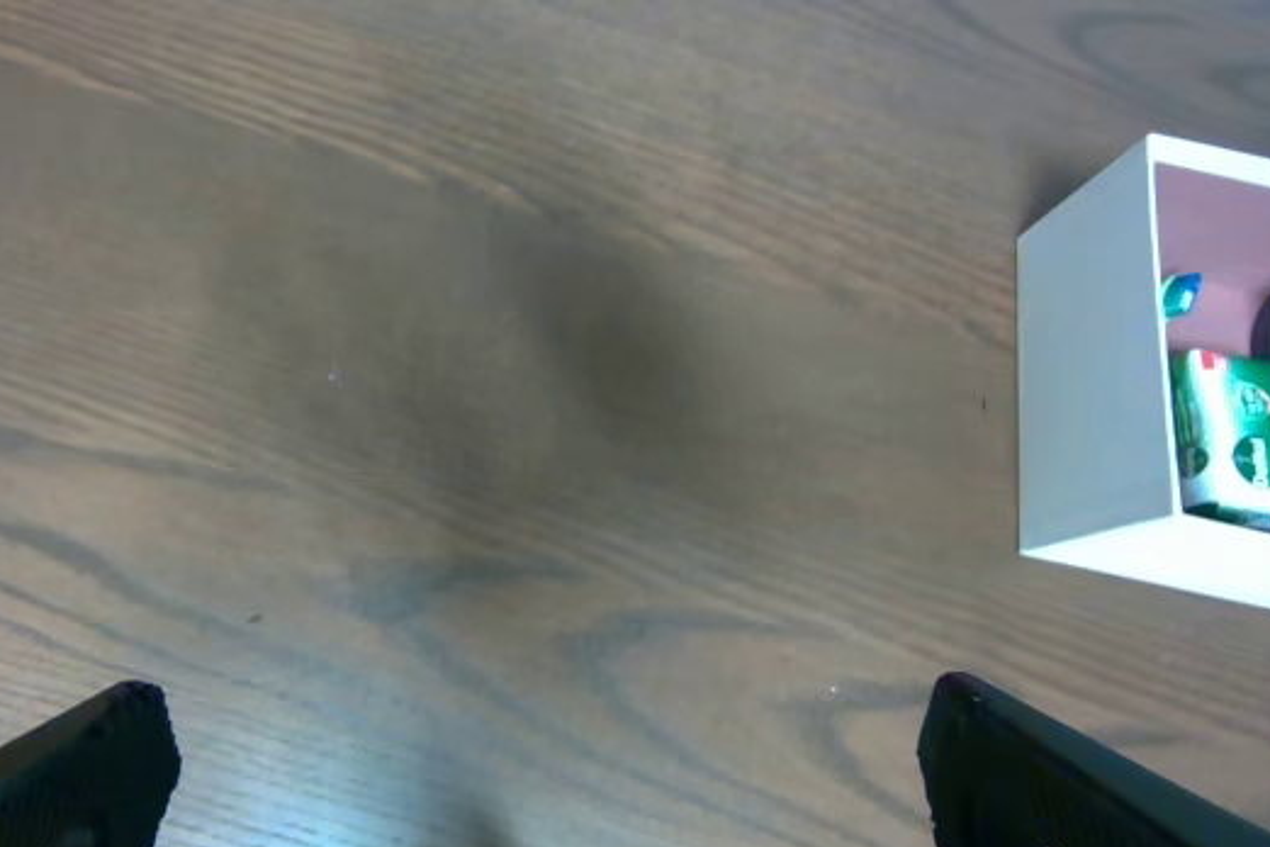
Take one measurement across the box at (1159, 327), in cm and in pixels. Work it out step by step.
Real size ≈ 21.3 cm
Opposite edges: (1159, 137), (1159, 582)
Size in pixels = 582 − 137 = 445 px
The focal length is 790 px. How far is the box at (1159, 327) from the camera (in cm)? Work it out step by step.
Depth = focal length × real size ÷ size in pixels = 790 × 21.3 ÷ 445 = 37.8 cm
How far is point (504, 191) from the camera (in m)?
0.426
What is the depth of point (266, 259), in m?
0.398
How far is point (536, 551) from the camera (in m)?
0.370
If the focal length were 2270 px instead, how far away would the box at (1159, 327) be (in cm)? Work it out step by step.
Depth = focal length × real size ÷ size in pixels = 2270 × 21.3 ÷ 445 = 108.7 cm
